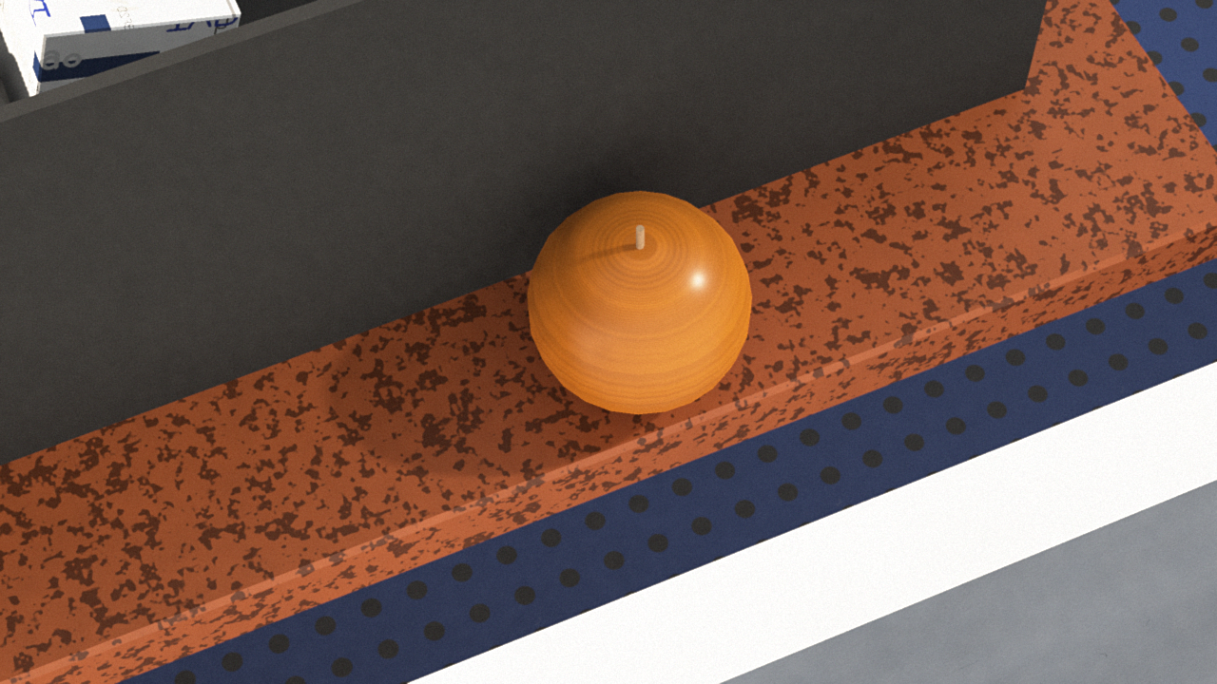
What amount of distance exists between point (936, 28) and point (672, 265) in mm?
140

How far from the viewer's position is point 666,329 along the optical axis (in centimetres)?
71.0

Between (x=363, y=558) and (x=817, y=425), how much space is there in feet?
2.532

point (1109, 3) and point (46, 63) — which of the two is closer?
point (46, 63)

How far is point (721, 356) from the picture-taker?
0.725 m

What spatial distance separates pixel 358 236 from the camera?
28.79 inches

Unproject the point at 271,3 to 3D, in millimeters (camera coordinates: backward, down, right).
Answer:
(-852, -129, -129)

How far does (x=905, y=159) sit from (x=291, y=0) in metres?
0.241

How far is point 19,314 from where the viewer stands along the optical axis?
2.264ft

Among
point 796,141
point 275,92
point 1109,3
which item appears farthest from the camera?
point 1109,3

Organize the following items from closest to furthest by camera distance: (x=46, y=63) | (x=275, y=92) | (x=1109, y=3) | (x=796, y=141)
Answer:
(x=275, y=92) → (x=46, y=63) → (x=796, y=141) → (x=1109, y=3)

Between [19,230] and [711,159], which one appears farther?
[711,159]

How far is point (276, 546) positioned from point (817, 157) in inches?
9.47

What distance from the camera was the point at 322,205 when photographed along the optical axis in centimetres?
70.9

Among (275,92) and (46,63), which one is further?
(46,63)

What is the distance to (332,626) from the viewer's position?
1.408 metres

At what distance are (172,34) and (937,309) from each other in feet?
0.921

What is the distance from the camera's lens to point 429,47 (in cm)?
66.7

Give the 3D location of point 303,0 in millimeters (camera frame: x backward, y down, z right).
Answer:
(-853, -131, -116)

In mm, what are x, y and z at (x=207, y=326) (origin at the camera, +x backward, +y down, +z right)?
(-737, -5, -132)

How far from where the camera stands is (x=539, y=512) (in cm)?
76.8

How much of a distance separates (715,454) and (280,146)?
2.699ft

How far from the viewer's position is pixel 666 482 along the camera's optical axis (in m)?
1.460
